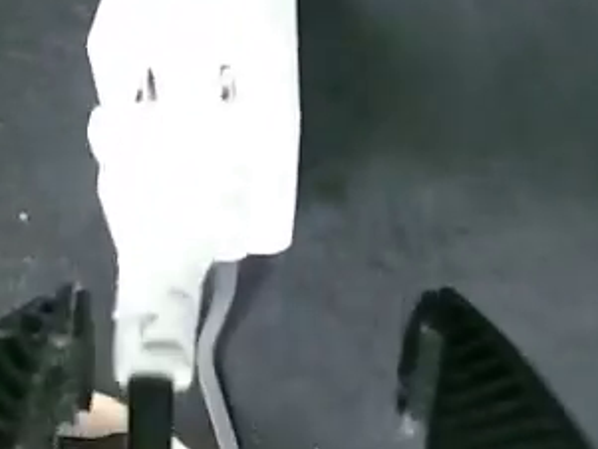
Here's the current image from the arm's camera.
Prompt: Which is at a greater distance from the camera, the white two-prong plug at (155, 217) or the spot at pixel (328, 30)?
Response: the spot at pixel (328, 30)

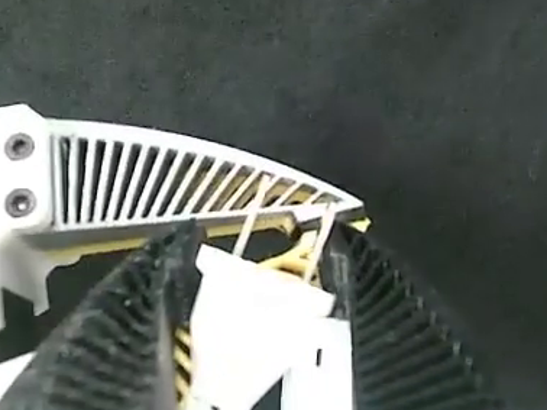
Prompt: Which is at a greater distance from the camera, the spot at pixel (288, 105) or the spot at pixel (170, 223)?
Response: the spot at pixel (288, 105)

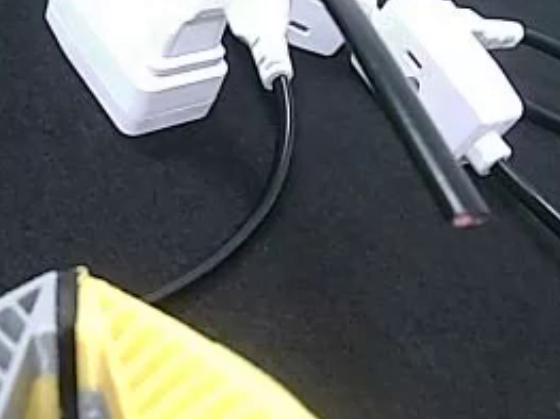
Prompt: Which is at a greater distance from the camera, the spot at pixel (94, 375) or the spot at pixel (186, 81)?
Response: the spot at pixel (186, 81)

